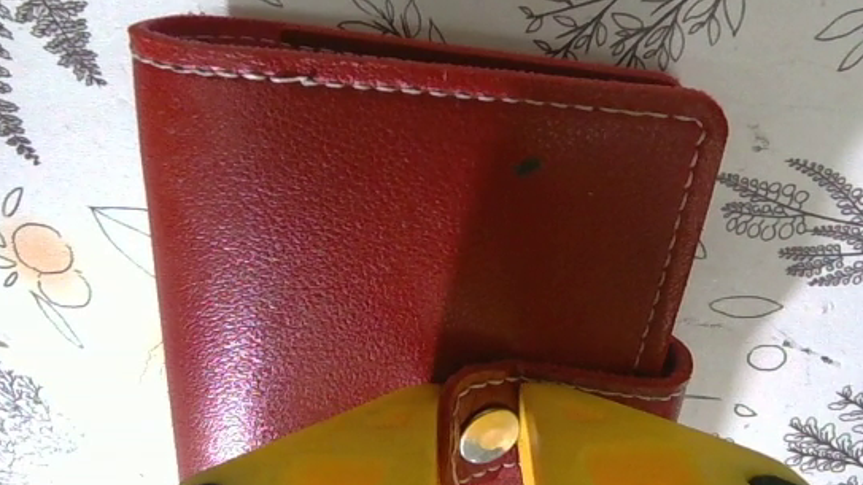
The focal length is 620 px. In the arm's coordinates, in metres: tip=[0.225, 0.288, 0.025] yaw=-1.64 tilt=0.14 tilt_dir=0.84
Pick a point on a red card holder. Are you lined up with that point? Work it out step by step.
Red card holder: at (410, 228)
Going straight down, the gripper lands at: (484, 414)
Offset right in the picture ≈ -0.009 m
Offset up in the picture ≈ 0.032 m
Picture right, in the arm's axes = (cos(yaw), sin(yaw)) = (cos(-1.64), sin(-1.64)) = (-0.069, -0.998)
Picture up, in the arm's axes = (-sin(yaw), cos(yaw)) = (0.998, -0.069)
Move = offset right × picture right + offset up × picture up = -0.009 × (-0.069, -0.998) + 0.032 × (0.998, -0.069) = (0.033, 0.007) m
Goal = tip + move = (0.225, 0.288) + (0.033, 0.007) = (0.258, 0.295) m
Distance to move = √(0.033² + 0.007²) = 0.034 m
Lined up (within 0.02 m)? 0.034 ≥ 0.02, so no
